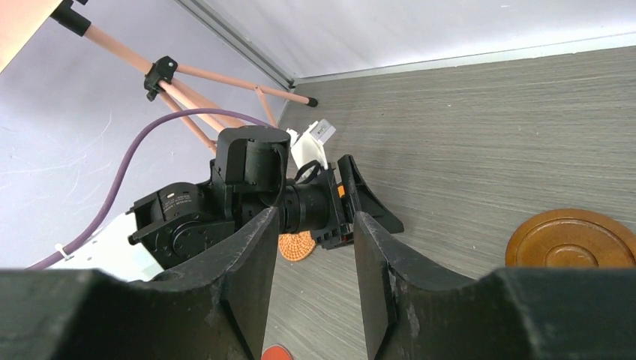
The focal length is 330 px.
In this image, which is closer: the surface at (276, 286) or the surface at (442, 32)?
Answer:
The surface at (442, 32)
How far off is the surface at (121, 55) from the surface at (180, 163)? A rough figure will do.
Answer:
~0.32 meters
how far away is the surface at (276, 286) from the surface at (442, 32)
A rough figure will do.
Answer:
~0.49 meters
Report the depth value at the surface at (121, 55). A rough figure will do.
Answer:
~0.43 meters
